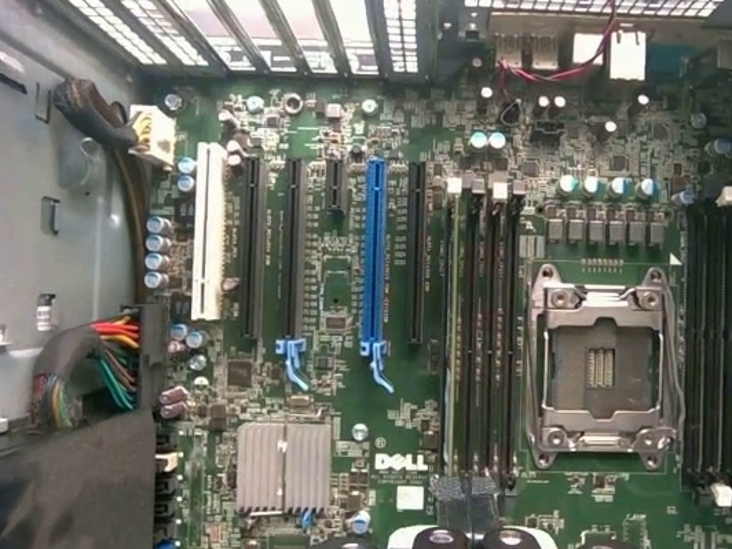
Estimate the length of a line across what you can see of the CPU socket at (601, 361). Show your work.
True size ≈ 8.4 cm
Edge pixels: (600, 451), (602, 284)
Size in pixels = √((602 - 600)² + (451 - 284)²) = 167 px
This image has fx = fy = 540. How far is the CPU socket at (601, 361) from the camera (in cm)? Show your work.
Distance from the camera = focal length × true size / size in pixels = 540 × 8.4 / 167 = 27.2 cm
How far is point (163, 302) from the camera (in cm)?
27.4
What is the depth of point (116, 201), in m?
0.259
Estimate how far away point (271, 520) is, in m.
0.272
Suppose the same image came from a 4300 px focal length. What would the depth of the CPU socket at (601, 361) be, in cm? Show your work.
Distance from the camera = focal length × true size / size in pixels = 4300 × 8.4 / 167 = 216.3 cm
